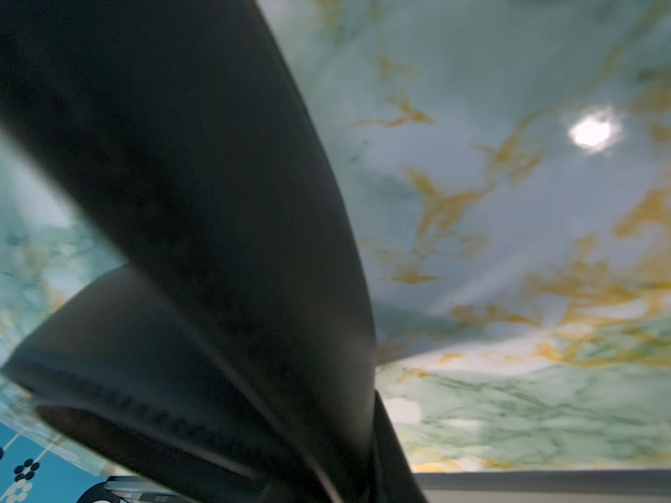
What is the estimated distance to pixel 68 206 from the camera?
10.6 centimetres

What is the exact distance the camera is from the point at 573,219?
0.200 ft

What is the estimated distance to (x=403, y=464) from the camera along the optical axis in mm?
61

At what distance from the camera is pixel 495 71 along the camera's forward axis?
51 millimetres

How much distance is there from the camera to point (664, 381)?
0.08 metres

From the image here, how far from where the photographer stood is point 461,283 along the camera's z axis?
0.08 metres

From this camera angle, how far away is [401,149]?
6.2 cm

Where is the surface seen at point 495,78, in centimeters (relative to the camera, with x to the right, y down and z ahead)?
(3.0, -3.0, 5.1)

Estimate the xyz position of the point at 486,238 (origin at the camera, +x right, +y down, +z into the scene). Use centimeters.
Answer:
(3.7, -0.3, 6.8)

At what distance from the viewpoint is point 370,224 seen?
0.07 m

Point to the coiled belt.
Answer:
(201, 195)

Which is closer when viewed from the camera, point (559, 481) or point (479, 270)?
point (479, 270)

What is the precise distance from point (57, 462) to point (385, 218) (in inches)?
32.44

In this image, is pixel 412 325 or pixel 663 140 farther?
pixel 412 325

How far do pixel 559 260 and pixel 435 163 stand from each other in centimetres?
3.7

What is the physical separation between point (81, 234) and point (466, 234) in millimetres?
142

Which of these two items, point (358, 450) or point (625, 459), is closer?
point (358, 450)

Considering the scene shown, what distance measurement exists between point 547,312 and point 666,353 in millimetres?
30
